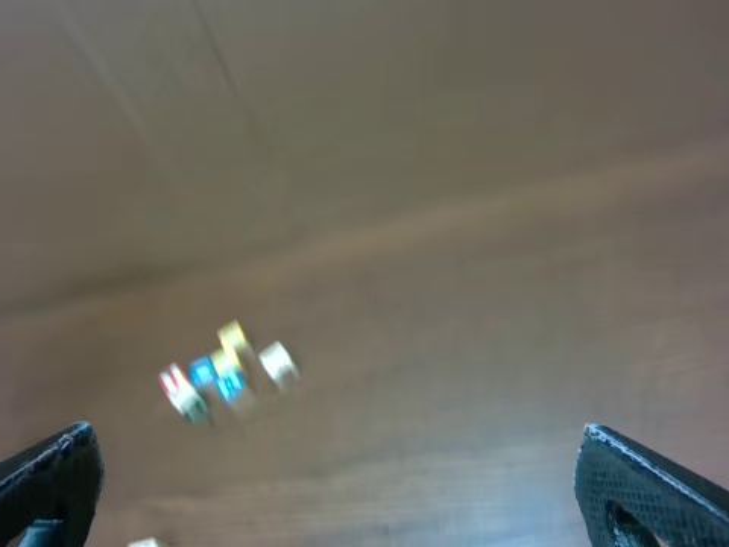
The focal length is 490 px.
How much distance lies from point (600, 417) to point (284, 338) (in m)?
0.374

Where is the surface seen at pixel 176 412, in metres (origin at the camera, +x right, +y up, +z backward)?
(-0.239, -0.177, -0.613)

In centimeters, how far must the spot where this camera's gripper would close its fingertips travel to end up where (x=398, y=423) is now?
44.9

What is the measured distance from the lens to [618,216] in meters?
0.632

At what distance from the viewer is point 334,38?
560 millimetres

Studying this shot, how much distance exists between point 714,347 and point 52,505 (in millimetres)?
567

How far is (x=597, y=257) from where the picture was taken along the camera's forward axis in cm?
59.7

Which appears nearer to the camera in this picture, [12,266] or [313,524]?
[313,524]

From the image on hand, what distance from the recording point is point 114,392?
665 mm

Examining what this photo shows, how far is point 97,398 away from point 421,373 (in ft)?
1.492

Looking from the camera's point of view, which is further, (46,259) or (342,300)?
(46,259)

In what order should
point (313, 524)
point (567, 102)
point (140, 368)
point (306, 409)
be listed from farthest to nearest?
point (140, 368), point (567, 102), point (306, 409), point (313, 524)

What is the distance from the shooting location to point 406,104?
0.624m

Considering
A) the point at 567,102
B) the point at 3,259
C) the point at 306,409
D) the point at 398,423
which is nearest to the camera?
the point at 398,423

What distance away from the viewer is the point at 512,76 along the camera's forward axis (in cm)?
60.9

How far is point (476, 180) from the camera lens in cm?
71.5

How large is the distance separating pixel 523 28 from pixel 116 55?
18.51 inches

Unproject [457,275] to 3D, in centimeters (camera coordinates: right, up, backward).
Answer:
(11.8, -0.3, -63.8)

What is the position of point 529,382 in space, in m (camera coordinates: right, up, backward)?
(0.168, -0.111, -0.516)

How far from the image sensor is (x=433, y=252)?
678 millimetres

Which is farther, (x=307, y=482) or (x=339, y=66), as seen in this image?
(x=339, y=66)

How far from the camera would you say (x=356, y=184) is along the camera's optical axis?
705mm

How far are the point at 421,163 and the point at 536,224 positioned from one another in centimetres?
17.4

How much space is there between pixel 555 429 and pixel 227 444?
35.4 cm

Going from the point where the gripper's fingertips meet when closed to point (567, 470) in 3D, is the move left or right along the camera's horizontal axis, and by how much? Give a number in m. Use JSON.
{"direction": "right", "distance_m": 0.187}

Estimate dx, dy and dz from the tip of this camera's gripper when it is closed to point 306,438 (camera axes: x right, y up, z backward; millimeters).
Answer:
(-59, -147, -447)

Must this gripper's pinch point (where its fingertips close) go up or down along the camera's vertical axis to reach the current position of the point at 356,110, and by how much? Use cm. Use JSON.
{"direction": "up", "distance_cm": 24.2}
